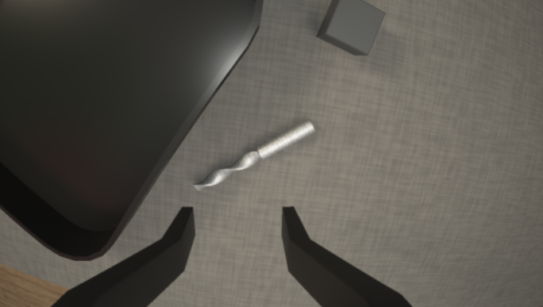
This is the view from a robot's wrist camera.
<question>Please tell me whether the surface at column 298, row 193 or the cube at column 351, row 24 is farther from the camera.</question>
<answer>the surface at column 298, row 193</answer>
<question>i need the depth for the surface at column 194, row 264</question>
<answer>24.5 cm</answer>
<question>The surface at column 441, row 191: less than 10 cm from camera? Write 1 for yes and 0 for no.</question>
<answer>0</answer>
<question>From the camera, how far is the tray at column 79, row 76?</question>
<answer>19.4 cm</answer>
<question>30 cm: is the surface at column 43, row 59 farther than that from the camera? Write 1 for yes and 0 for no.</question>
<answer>0</answer>
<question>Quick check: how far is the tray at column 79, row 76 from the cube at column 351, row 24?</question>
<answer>18.5 cm</answer>
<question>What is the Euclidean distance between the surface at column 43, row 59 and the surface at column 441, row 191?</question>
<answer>32.9 cm</answer>
